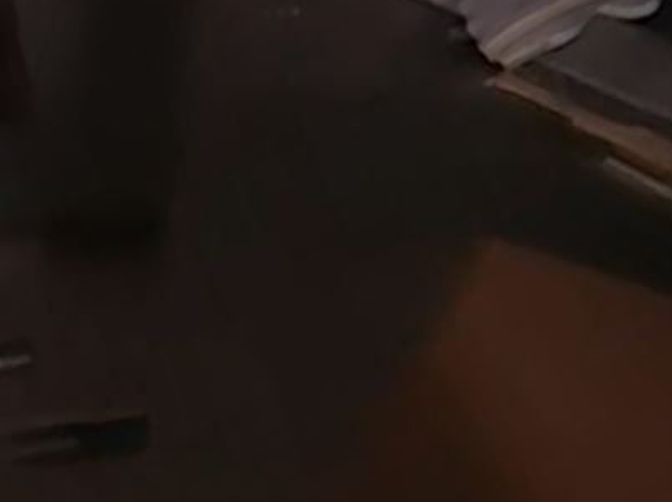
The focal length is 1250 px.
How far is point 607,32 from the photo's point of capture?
0.865 m

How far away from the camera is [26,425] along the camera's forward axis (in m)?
1.479

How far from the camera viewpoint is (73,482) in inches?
56.45

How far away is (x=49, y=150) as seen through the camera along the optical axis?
1716 mm

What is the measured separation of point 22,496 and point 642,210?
893 millimetres

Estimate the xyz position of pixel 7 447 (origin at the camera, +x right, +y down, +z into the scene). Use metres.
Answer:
(-0.389, 0.233, 1.466)

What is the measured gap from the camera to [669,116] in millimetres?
830

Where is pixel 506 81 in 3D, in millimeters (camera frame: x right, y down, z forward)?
(115, -114, 849)

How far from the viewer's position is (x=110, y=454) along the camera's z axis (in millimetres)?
1433

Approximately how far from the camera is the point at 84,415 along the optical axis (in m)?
1.464

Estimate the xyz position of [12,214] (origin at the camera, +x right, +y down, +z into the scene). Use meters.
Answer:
(-0.459, -0.052, 1.766)

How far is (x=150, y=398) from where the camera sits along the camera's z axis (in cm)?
143.1

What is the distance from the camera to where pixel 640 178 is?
800mm
